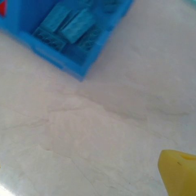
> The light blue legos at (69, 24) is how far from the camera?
The depth is 30.4cm.
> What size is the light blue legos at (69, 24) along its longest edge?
Probably 7.0cm.
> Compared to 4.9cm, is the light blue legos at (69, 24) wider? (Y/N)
N
